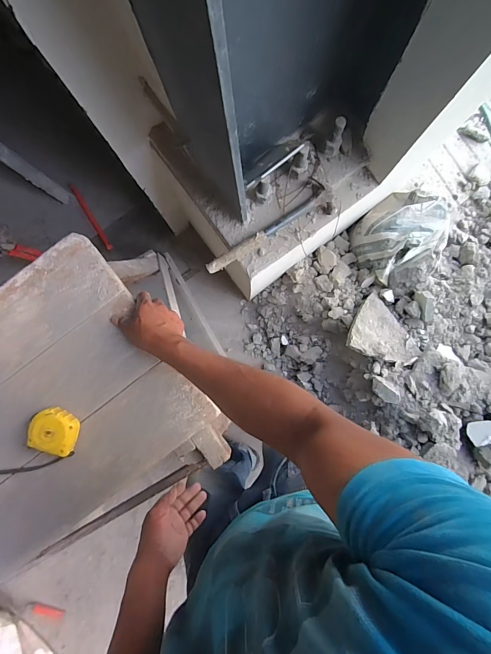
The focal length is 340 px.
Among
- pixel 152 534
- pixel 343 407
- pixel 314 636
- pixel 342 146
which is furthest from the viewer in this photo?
pixel 343 407

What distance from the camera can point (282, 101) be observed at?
24.58 inches

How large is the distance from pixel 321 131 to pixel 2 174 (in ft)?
4.137

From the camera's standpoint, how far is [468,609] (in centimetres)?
15.0

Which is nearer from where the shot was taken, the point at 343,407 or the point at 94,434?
the point at 94,434

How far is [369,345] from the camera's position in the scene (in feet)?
3.478

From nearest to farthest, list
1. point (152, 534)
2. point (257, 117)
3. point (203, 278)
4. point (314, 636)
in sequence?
point (314, 636) → point (152, 534) → point (257, 117) → point (203, 278)

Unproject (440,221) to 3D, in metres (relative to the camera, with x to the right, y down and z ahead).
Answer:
(0.597, -0.323, 1.028)

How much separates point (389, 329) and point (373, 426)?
0.322 m

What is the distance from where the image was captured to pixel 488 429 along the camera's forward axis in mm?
1026

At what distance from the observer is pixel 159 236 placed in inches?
53.38

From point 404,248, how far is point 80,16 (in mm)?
911

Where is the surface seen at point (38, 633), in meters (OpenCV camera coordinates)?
(-0.816, 1.210, 1.326)

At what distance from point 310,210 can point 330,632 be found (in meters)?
0.761

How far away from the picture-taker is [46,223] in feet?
4.205

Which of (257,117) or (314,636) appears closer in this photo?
(314,636)

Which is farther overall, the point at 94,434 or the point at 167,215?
the point at 167,215

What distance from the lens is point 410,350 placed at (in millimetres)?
1095

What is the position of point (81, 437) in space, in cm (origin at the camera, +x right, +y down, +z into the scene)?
(-27.1, 18.3, 55.8)

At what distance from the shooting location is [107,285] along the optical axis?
56.0cm

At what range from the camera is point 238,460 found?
1103mm

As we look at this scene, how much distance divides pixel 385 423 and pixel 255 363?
20.58 inches

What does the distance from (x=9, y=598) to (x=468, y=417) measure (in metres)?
1.804
